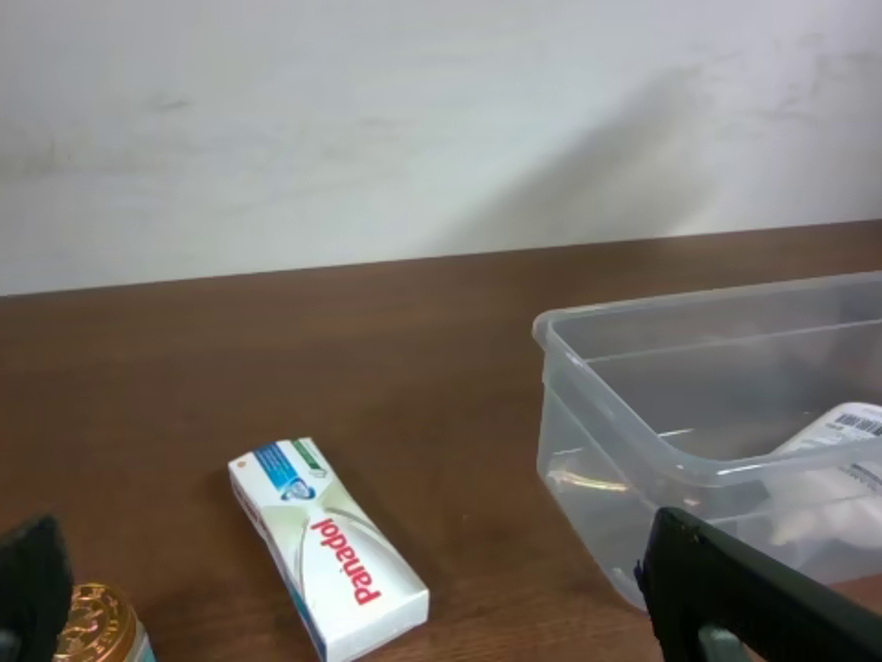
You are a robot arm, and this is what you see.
Q1. Estimate the distance between the fingertips and the gold-capped jar. Answer in a sentence.
A1. Measured from the fingertips, the gold-capped jar is 163 millimeters away.

